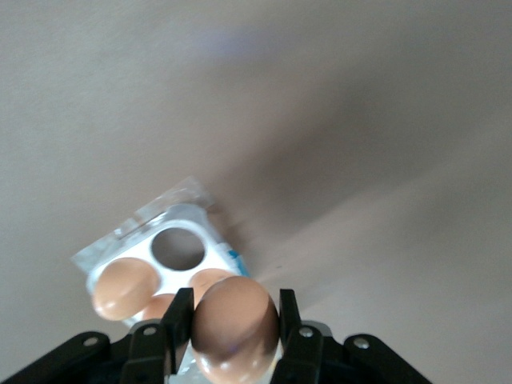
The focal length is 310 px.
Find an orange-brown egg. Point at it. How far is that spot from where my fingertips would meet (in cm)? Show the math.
Where the fingertips would meet: pixel (237, 306), depth ≈ 16.4 cm
Orange-brown egg: pixel (126, 284), depth ≈ 21.3 cm
Ahead = object depth − fingertip depth = 21.3 − 16.4 = 4.9 cm
Right of the fingertips ≈ -8.0 cm
Down from the fingertips ≈ 0.3 cm
Distance = √(ahead² + right² + down²) = √(4.9² + (-8.0)² + 0.3²) = 9.4 cm
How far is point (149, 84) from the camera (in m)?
0.211
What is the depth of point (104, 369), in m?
0.103
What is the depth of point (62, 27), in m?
0.193
